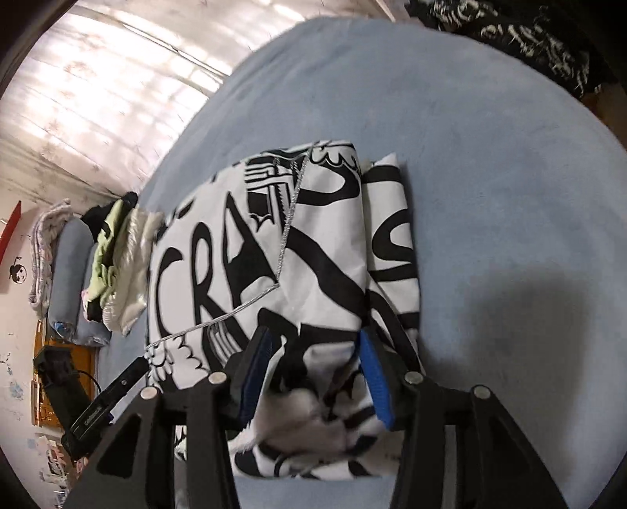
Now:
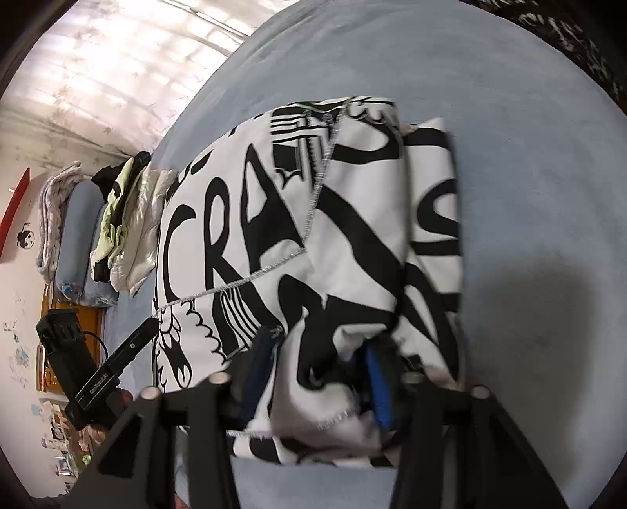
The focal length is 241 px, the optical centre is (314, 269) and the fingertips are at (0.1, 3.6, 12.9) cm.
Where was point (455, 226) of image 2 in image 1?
[409, 252]
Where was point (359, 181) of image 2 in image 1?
[322, 221]
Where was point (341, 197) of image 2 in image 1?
[307, 235]
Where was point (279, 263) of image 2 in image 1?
[257, 298]
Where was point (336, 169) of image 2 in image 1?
[301, 211]
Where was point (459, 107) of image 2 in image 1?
[414, 138]
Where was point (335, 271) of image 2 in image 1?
[305, 301]
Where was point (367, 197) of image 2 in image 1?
[330, 234]
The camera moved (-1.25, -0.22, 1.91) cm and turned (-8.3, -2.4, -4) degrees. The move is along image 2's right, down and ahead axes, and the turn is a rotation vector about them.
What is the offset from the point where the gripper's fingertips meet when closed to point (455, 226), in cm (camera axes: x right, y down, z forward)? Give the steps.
Match in image 1: (409, 252)
Lens distortion: too large to triangulate
Estimated depth: about 11.2 cm
Right of the camera: about 7.6 cm
Down from the camera: about -2.3 cm
From the fingertips = (right, down, depth) - fingertips = (7.6, -2.3, 11.2) - (0.1, 3.6, 12.9) = (7.5, -5.9, -1.7) cm
Would the fingertips close on that exact spot? no
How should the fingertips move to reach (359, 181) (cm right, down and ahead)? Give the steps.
Match in image 1: (322, 221)
Lens distortion: too large to triangulate
Estimated depth: about 11.2 cm
Right of the camera: about 2.2 cm
Down from the camera: about -4.3 cm
From the fingertips = (right, down, depth) - fingertips = (2.2, -4.3, 11.2) - (0.1, 3.6, 12.9) = (2.1, -7.9, -1.7) cm
Would the fingertips close on that exact spot? no
